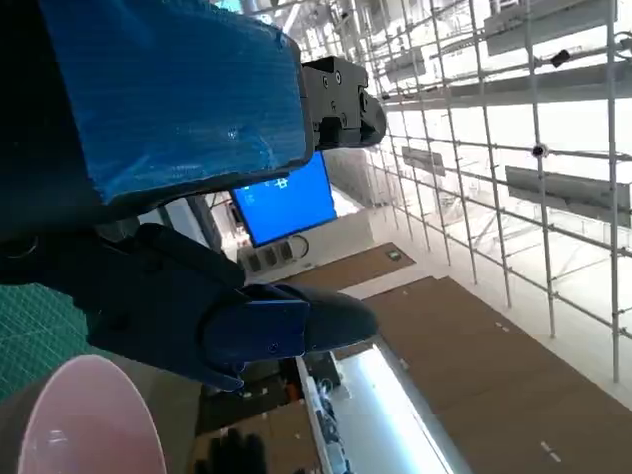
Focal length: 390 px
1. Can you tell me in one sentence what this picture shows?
A tilted view from a robot's wrist shows dark gripper fingers in front of an indoor workspace with a lit screen, a metal grid and brown panels.
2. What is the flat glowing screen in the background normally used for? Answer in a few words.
Displaying images or information
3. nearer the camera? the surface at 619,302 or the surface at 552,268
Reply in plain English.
It looks like the surface at 619,302 is nearer.
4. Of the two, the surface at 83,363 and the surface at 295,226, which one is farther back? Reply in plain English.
The surface at 295,226 lies farther out.
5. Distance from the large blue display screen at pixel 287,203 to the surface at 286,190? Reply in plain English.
About 0.05 m.
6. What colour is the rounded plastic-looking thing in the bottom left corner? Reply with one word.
Pink
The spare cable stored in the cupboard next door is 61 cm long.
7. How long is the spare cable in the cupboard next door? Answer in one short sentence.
The spare cable is 61 cm long.
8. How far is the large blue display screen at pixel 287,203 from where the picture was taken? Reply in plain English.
The camera is 1.47 m from the large blue display screen at pixel 287,203.
